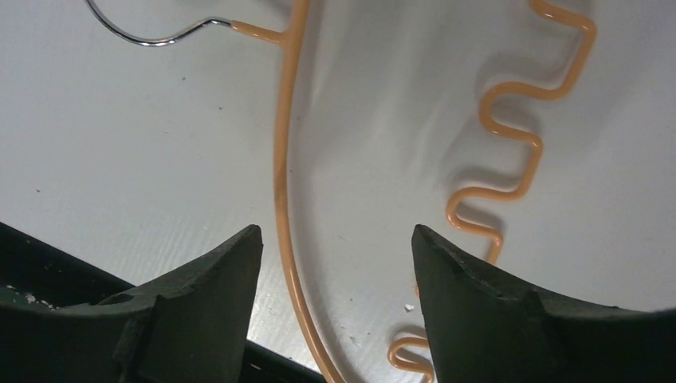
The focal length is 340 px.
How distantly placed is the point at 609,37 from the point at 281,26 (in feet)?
0.45

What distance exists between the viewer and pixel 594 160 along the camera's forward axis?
0.509 feet

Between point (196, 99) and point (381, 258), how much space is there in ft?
0.40

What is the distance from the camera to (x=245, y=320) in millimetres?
122

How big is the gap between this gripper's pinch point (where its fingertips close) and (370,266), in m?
0.04

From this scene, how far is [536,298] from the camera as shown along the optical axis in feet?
0.24

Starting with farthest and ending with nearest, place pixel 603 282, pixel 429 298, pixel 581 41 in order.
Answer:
pixel 603 282, pixel 581 41, pixel 429 298

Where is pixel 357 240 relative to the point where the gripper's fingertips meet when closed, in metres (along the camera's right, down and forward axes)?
(0.010, 0.009, 0.030)

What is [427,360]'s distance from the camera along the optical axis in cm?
20.2

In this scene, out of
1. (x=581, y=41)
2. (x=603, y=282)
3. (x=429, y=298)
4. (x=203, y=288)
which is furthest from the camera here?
(x=603, y=282)

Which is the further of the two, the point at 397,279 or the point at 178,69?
the point at 397,279

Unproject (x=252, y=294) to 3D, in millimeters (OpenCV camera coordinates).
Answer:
(-33, 39, 129)

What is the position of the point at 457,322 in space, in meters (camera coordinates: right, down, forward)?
(0.031, 0.035, 0.092)

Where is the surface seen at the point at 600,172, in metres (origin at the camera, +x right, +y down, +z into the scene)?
(0.120, -0.009, 0.157)

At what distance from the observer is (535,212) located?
16.6cm

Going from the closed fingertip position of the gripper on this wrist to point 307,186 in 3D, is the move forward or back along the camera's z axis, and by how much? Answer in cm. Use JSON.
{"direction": "forward", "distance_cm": 2.2}

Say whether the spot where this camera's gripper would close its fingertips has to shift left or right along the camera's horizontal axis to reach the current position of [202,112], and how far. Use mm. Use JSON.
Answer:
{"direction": "left", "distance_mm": 65}

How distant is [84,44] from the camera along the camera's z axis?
6.22 inches

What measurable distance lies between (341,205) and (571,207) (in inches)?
4.37

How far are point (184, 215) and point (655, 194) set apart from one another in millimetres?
232

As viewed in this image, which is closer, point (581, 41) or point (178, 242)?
point (581, 41)

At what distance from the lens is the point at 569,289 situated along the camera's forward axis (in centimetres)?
17.8

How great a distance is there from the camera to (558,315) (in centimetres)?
5.2

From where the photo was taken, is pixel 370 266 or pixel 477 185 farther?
pixel 370 266

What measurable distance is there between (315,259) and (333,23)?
0.380 ft

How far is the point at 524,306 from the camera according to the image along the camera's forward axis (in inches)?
2.54

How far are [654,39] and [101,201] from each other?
27.0 cm
